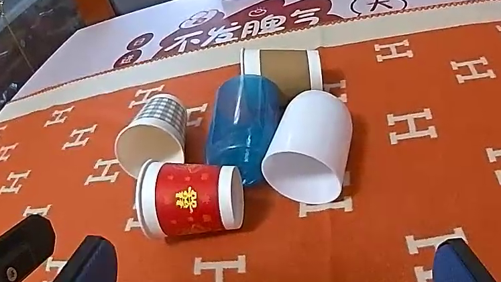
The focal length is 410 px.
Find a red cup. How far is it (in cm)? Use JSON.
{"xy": [180, 197], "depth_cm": 32.3}
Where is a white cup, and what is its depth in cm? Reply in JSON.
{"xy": [303, 167], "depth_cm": 33.2}
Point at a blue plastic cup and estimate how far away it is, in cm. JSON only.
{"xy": [247, 112], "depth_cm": 38.6}
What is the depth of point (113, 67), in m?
0.707
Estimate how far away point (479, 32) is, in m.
0.496
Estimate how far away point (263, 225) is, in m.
0.351
